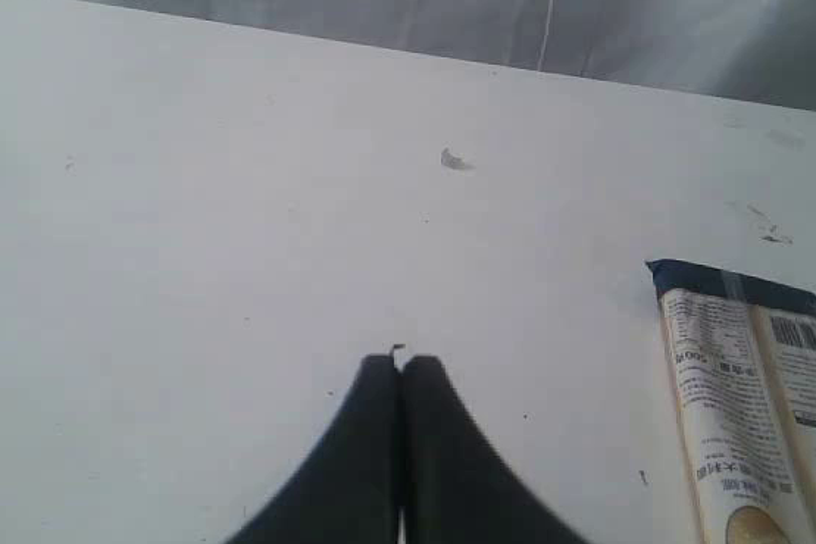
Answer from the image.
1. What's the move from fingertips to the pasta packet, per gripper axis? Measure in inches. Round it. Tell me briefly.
Should be 6 in right, 5 in down and 6 in forward.
